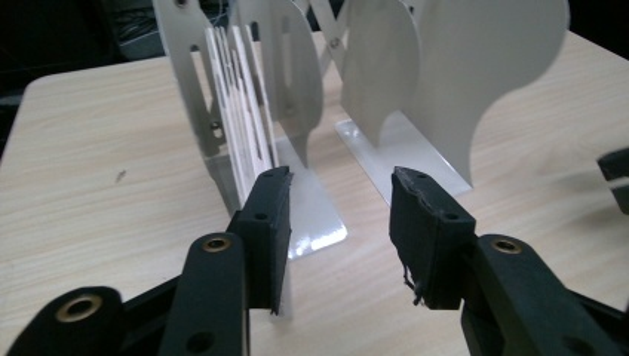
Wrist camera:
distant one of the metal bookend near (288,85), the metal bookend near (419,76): metal bookend near (288,85)
